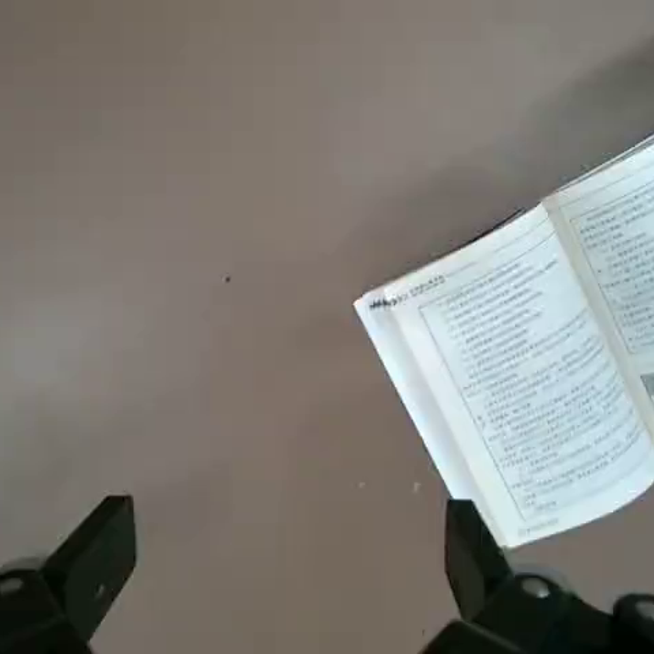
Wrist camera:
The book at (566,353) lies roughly 30 cm from the fingertips.
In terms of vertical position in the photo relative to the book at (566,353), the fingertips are further down.
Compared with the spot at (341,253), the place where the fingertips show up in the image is lower.
